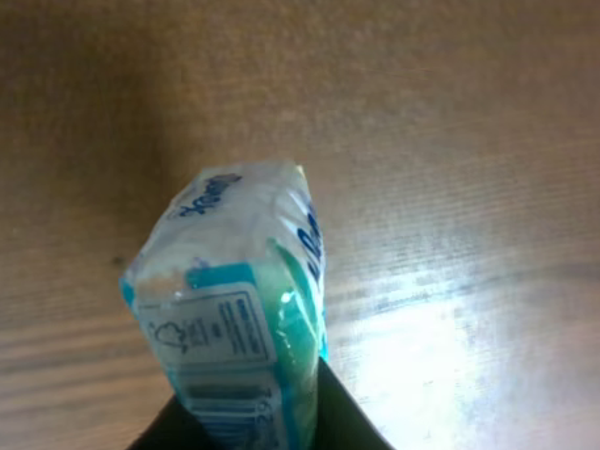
Pixel column 373, row 4 appears at a camera distance of 14.4 centimeters.
Pixel column 193, row 409 appears at a camera distance of 6.5 centimeters.
Pixel column 502, row 173 appears at a camera distance of 17.4 centimeters.
Pixel column 176, row 87 appears at a camera distance of 13.5 centimeters.
Pixel column 479, row 20 appears at a camera distance of 15.5 centimeters.
Pixel column 187, row 53 appears at a camera distance of 13.3 centimeters.
The camera sees pixel column 374, row 76 at a depth of 15.1 centimeters.
A string stretched from pixel column 479, row 20 to pixel column 187, row 53 would measure 10.3 centimeters.
